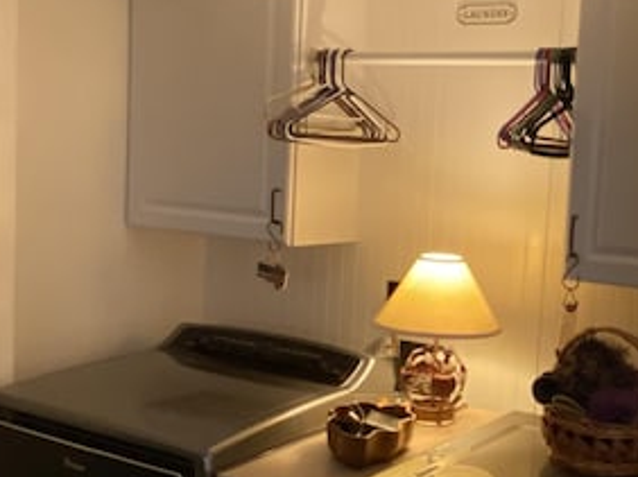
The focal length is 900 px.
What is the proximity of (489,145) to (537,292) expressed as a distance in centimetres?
38

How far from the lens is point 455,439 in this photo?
1823mm

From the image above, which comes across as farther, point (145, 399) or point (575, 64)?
point (145, 399)

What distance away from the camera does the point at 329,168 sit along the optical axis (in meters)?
2.25

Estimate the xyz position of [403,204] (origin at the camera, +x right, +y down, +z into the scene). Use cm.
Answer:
(22, -9, 231)

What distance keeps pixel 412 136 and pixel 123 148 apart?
760mm

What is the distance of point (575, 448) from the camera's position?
5.25 ft

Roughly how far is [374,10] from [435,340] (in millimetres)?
859

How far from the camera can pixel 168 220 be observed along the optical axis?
2377mm

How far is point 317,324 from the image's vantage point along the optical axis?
2.50 metres

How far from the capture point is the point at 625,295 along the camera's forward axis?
6.32 ft

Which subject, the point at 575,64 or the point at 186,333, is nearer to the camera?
the point at 575,64

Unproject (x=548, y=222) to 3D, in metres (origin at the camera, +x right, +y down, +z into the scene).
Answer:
(0.54, -0.04, 2.05)

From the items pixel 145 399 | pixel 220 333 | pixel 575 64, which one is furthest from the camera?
pixel 220 333

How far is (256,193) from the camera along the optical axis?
2180 mm

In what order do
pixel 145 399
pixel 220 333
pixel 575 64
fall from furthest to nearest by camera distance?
pixel 220 333, pixel 145 399, pixel 575 64

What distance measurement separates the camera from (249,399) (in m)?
2.10

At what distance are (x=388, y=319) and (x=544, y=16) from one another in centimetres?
79

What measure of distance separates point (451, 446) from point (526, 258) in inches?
21.0

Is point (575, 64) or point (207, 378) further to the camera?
point (207, 378)

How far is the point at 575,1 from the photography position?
1.99m

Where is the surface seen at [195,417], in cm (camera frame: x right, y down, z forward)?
(-26, 38, 198)

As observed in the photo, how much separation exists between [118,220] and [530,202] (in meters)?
1.10
